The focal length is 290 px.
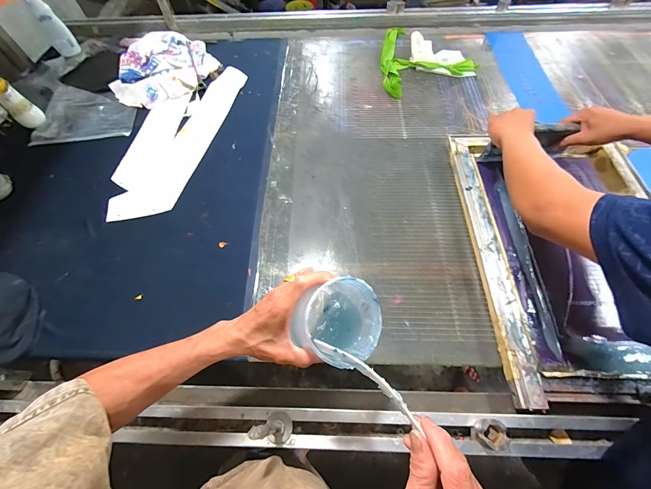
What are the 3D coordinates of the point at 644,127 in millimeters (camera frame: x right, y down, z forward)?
(537, -197, 481)

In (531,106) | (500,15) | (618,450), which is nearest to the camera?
(618,450)

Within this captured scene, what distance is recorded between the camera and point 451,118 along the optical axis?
2.457 feet

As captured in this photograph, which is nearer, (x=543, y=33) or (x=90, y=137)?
(x=90, y=137)

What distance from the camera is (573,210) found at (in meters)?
0.33

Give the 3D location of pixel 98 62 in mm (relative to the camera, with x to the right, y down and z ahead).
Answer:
(-673, -540, 848)

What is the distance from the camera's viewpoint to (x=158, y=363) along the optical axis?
32.7 centimetres

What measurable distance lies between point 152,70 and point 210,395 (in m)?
0.82

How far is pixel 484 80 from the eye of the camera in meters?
0.82

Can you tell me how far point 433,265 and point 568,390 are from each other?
26.5cm

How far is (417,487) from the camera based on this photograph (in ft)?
0.75

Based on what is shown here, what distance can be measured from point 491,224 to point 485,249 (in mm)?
61

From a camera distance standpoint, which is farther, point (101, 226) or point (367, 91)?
point (367, 91)

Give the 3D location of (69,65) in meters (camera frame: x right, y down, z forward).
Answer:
(-0.743, -0.519, 0.828)

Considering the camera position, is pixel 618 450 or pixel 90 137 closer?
pixel 618 450

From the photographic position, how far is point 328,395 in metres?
0.46

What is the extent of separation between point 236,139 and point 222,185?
0.14 metres

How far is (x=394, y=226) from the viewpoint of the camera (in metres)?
0.60

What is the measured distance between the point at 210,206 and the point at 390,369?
966 millimetres

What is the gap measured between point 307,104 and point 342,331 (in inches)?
25.23

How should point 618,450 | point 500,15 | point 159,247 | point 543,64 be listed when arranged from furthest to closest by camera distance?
point 500,15, point 543,64, point 159,247, point 618,450

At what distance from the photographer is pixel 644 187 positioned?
1.919 ft

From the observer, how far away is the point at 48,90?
2.684ft
